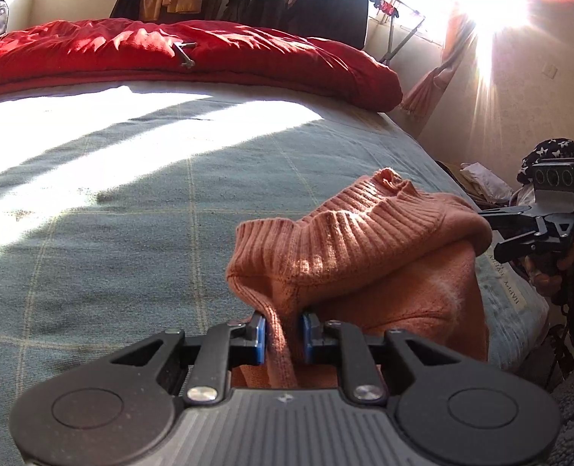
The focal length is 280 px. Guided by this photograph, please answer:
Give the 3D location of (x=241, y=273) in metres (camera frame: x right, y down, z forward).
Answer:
(-0.024, 0.021, 0.145)

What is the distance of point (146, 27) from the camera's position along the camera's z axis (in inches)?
24.69

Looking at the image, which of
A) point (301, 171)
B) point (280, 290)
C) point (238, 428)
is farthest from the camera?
point (301, 171)

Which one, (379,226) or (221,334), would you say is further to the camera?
(379,226)

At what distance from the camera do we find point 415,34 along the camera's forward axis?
1780mm

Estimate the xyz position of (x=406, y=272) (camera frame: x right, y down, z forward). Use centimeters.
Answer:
(7.1, 2.3, 15.6)

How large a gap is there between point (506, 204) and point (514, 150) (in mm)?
460

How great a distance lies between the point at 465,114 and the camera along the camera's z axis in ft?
4.901

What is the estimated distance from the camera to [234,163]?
0.393 meters

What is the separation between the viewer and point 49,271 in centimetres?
18.6

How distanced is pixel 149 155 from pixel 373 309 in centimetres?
34.5

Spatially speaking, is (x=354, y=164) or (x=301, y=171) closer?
(x=301, y=171)

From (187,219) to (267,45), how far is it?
2.143 ft

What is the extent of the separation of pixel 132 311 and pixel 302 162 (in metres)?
0.346

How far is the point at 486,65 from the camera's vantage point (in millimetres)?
1263

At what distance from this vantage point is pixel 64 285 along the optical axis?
0.185 metres

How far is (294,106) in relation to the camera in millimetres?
652

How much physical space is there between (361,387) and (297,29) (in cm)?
233.9

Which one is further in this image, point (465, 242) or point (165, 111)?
point (165, 111)

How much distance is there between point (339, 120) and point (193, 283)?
616 mm

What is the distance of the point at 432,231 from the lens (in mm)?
158

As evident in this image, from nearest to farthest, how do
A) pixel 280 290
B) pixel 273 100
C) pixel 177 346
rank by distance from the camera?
pixel 177 346 → pixel 280 290 → pixel 273 100

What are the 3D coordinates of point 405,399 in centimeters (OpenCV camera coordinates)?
(2.8, 3.9, 5.4)
